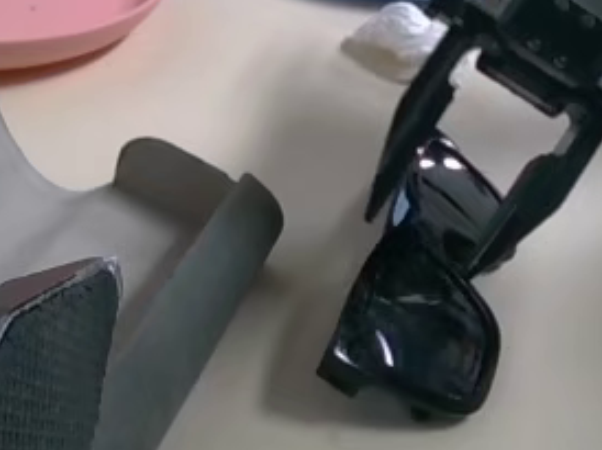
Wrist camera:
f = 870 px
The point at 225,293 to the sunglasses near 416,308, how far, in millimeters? 56 mm.
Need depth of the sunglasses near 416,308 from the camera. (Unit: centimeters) 25 cm.
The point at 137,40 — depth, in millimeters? 396 mm.
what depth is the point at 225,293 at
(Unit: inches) 10 in.
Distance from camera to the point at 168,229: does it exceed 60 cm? No.
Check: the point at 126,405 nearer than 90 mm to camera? No.
